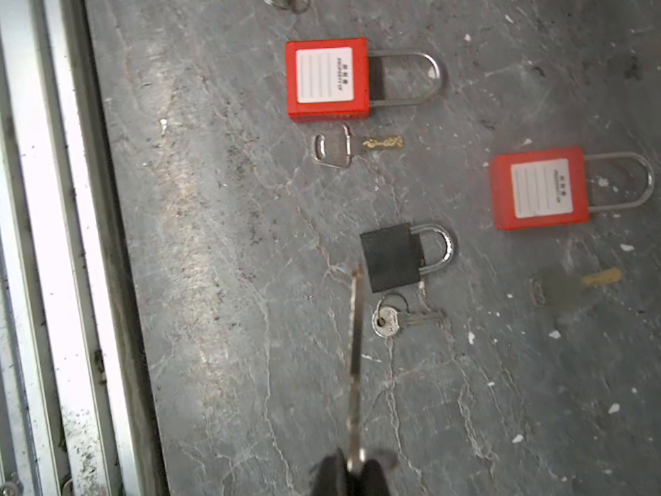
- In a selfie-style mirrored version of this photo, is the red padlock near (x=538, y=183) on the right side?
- no
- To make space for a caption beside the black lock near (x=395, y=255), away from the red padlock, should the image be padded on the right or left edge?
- left
